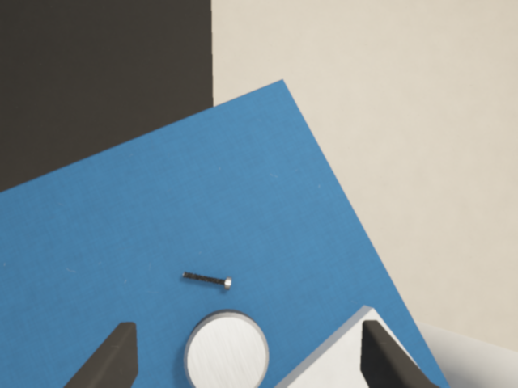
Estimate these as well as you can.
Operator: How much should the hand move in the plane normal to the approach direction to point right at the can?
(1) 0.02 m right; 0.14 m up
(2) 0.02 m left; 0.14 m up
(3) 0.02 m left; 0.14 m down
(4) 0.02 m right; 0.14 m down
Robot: (3) 0.02 m left; 0.14 m down
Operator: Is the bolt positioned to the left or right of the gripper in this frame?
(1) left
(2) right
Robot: (1) left
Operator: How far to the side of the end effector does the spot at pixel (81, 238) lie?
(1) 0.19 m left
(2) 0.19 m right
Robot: (1) 0.19 m left
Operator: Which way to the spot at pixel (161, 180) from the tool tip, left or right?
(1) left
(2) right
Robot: (1) left
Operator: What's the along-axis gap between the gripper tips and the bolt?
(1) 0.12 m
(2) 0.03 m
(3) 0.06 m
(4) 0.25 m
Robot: (4) 0.25 m
